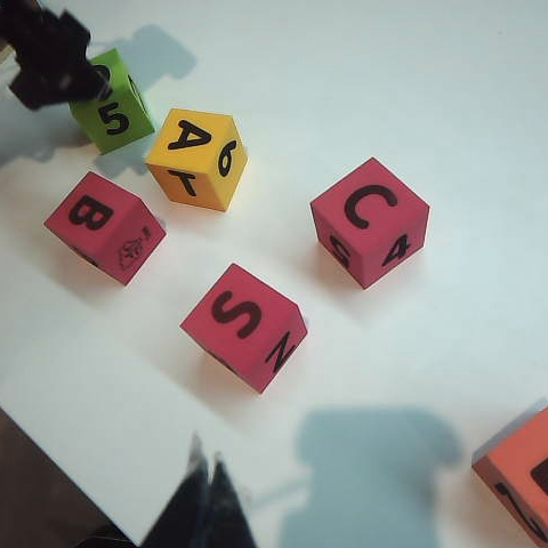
Suppose someone mistakenly exchanged the positions of the green cube @ 115,120 and the block @ 369,216. Would the block @ 369,216 end up on the right or left of the green cube @ 115,120 from this camera's view?
left
Which one, the block @ 369,216 or the green cube @ 115,120, is not the rightmost of the two?
the green cube
